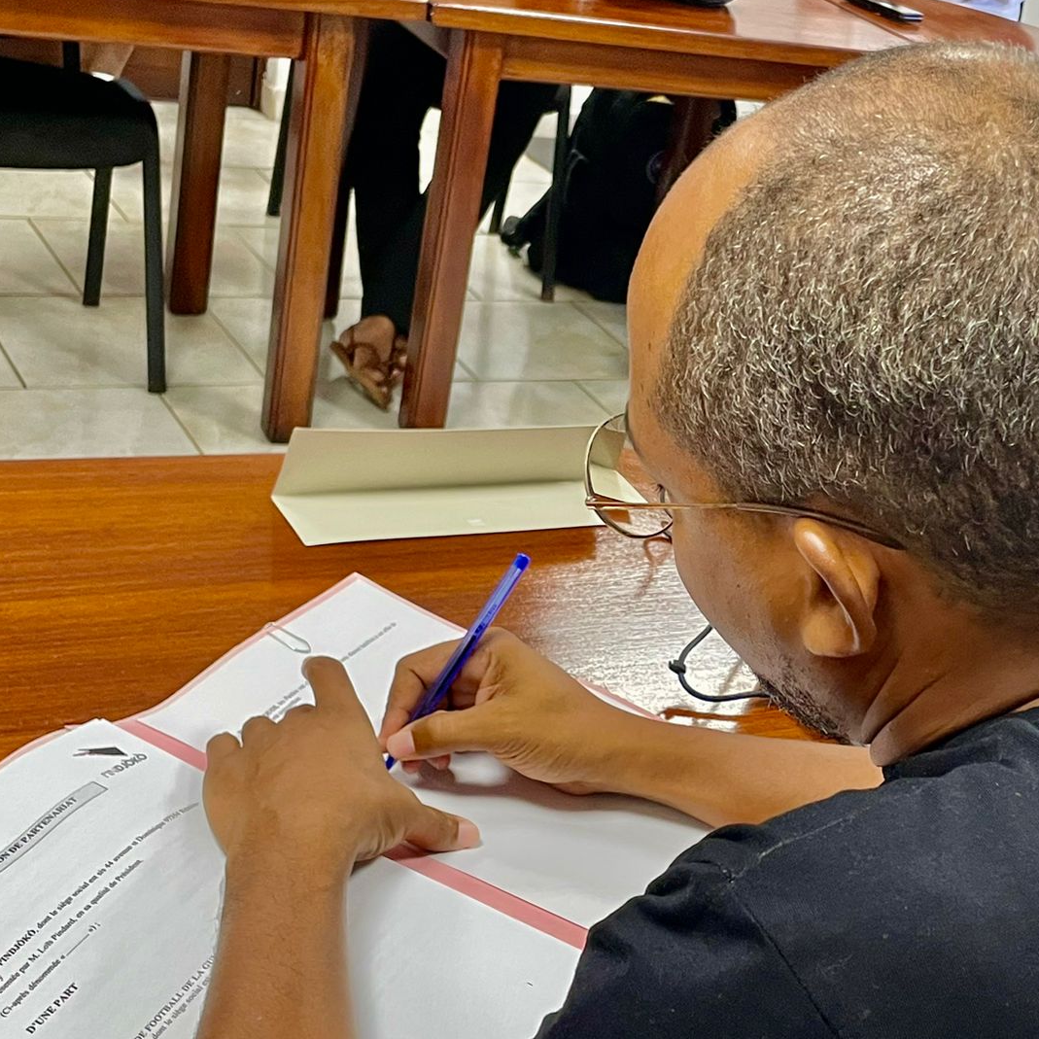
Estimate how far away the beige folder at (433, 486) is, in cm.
118.7
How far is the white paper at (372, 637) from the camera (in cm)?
93.8
